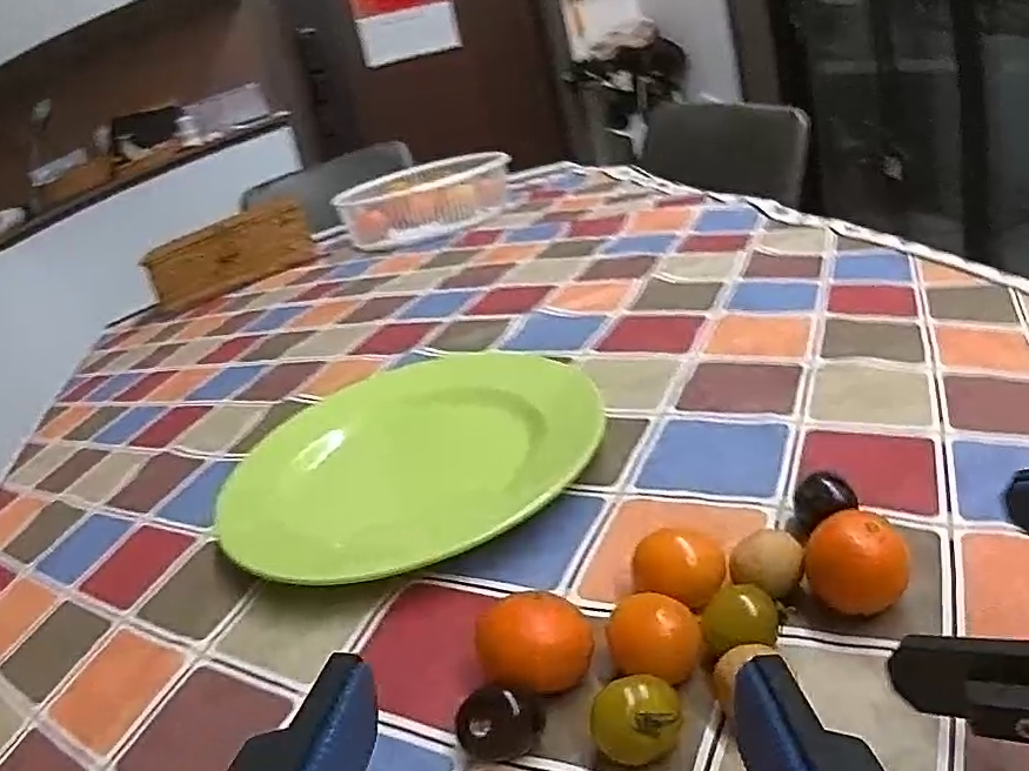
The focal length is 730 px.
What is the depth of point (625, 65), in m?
2.014
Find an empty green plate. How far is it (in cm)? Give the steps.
Location: (413, 464)
Opposite edges: (217, 544), (598, 392)
Span in pixels = √((598 - 217)² + (544 - 392)²) = 410 px
Physical span ≈ 22.0 cm
Distance = focal length × physical span / span in pixels = 730 × 22.0 / 410 = 39.2 cm
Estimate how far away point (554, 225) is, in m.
0.840
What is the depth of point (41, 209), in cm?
163.0
